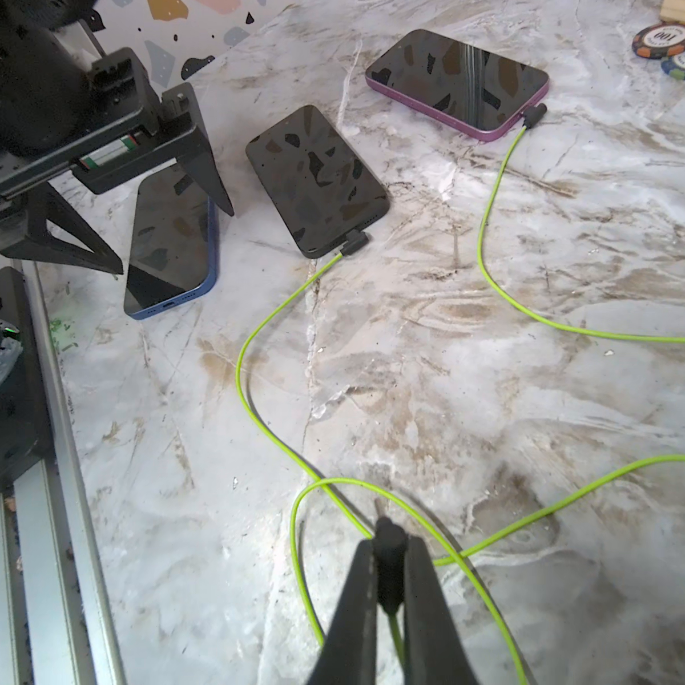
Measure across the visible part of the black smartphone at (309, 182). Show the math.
Real size ≈ 7.0 cm
Edges: (275, 205), (354, 153)
Size in pixels = √((354 - 275)² + (205 - 153)²) = 95 px
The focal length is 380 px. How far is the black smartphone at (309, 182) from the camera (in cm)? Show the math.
Distance from the camera = focal length × real size / size in pixels = 380 × 7.0 / 95 = 28.0 cm
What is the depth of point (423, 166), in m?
0.279
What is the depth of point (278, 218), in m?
0.293
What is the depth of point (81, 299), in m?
0.307
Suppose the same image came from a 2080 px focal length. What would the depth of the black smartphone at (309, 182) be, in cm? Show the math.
Distance from the camera = focal length × real size / size in pixels = 2080 × 7.0 / 95 = 153.3 cm
